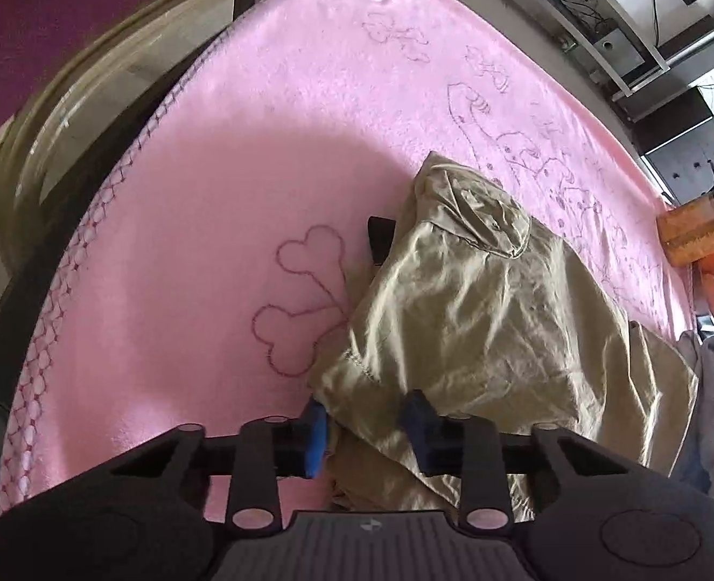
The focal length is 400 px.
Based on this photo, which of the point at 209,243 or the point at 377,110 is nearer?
the point at 209,243

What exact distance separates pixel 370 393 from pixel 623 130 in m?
2.421

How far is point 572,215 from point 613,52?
210.7 cm

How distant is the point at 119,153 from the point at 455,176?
17.1 cm

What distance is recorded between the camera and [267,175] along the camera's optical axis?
195 millimetres

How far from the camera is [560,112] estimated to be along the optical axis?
16.50 inches

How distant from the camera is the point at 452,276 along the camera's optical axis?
0.170 metres

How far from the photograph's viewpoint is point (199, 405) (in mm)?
147

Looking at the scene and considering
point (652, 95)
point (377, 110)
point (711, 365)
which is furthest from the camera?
point (652, 95)

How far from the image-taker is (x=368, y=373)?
0.475ft

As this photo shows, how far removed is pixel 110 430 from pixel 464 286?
0.158 meters

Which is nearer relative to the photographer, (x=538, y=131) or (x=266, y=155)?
(x=266, y=155)

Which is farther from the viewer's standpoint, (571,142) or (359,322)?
(571,142)

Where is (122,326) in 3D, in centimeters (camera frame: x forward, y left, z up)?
(14.1, 9.4, -1.3)

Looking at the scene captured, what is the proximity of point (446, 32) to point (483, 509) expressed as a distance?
1.394 ft

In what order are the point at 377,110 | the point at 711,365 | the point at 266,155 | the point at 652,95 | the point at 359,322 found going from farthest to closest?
1. the point at 652,95
2. the point at 711,365
3. the point at 377,110
4. the point at 266,155
5. the point at 359,322

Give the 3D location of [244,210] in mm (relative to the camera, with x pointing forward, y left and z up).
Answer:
(183, 53, 38)

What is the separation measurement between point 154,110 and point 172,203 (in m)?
0.064

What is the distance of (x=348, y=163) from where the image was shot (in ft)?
0.728

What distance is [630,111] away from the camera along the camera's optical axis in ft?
5.884

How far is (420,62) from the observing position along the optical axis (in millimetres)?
299

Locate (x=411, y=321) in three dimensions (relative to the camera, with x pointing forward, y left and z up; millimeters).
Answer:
(161, -22, -12)

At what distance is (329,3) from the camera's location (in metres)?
0.274
